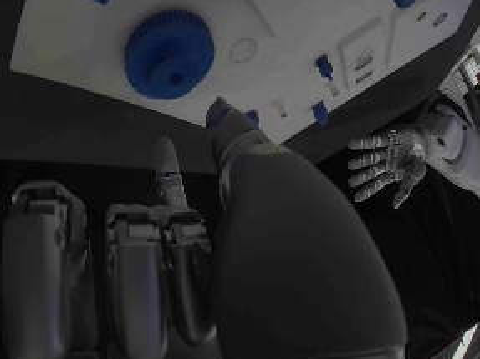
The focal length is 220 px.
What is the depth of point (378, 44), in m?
0.199
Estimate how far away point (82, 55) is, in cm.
11.5
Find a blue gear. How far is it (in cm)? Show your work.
Location: (169, 55)
Edges: (168, 9), (168, 99)
Size in pixels = 99 - 9 = 90 px
Actual size ~ 5.1 cm
Depth = focal length * actual size / size in pixels = 220 * 5.1 / 90 = 12.5 cm
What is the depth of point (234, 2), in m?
0.126
